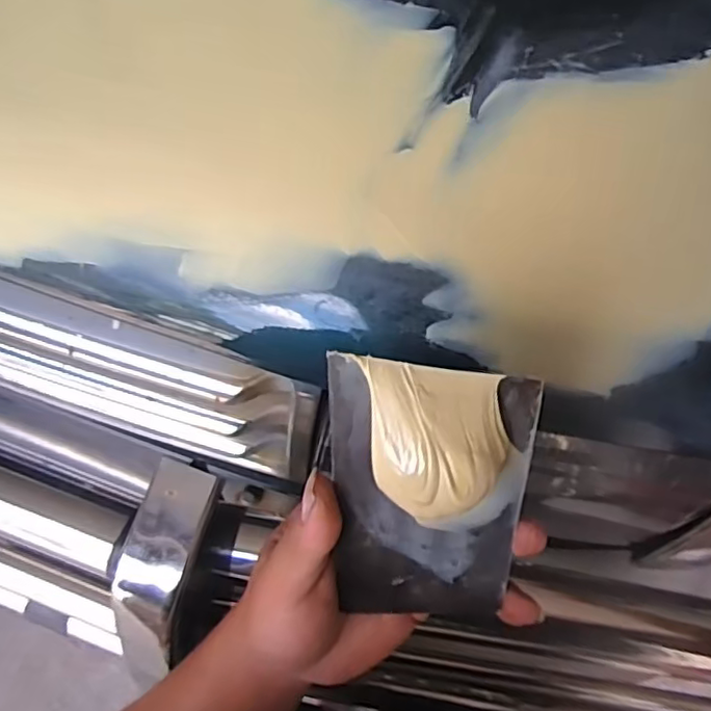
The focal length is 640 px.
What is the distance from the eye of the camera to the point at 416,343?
297mm

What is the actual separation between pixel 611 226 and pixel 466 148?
74 millimetres

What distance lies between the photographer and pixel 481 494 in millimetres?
223

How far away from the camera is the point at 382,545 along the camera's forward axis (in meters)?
0.27

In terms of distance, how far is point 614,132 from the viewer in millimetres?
287

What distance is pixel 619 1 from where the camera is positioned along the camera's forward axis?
30.4 centimetres

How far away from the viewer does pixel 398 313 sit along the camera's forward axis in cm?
29.4

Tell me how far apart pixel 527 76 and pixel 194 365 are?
27.1 centimetres

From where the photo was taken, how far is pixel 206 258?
30.5 cm

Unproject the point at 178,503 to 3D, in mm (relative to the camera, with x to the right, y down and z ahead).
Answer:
(-86, 72, 314)

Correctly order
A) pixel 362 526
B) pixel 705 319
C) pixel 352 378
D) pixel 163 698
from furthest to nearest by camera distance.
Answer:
pixel 163 698, pixel 705 319, pixel 362 526, pixel 352 378

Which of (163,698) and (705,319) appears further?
(163,698)

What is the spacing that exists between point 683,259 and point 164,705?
1.073 feet

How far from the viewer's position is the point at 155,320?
12.60 inches

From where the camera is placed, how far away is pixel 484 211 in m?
0.29

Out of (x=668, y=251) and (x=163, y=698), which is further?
(x=163, y=698)

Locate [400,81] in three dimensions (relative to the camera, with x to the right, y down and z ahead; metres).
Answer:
(0.021, -0.126, 0.296)

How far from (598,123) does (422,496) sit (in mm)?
187

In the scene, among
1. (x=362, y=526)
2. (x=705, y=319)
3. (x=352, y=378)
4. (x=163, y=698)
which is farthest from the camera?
(x=163, y=698)

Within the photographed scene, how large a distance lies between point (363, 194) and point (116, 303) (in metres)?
0.14

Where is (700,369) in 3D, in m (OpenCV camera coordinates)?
(0.158, 0.006, 0.294)

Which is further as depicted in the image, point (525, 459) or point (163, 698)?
point (163, 698)

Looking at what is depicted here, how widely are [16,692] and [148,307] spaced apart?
1.30m
